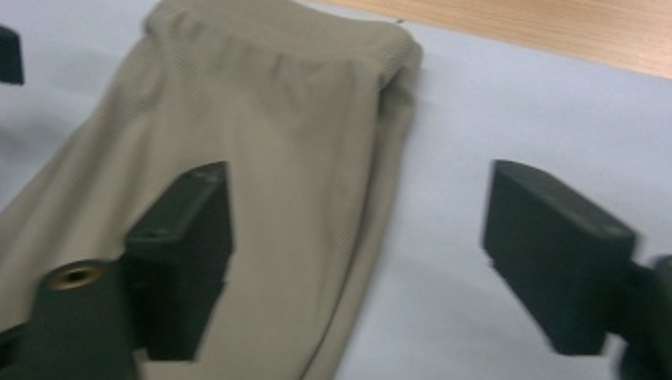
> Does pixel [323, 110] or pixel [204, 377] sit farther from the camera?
pixel [323, 110]
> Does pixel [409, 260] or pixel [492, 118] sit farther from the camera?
pixel [492, 118]
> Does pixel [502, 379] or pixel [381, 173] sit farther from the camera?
pixel [381, 173]
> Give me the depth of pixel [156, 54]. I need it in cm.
Looks like 20.7 centimeters.
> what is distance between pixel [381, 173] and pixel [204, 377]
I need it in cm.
roughly 9.8 centimeters
